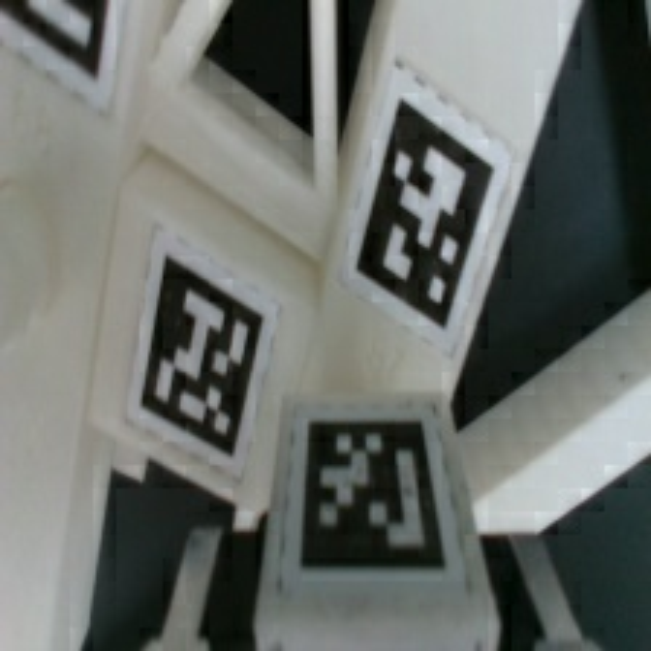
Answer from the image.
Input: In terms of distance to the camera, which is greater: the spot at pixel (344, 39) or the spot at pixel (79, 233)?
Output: the spot at pixel (344, 39)
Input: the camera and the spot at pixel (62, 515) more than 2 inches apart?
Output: yes
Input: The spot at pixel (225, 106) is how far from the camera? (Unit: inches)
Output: 4 inches
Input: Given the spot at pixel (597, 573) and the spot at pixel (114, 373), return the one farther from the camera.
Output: the spot at pixel (597, 573)
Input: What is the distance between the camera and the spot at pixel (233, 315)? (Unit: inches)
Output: 4 inches
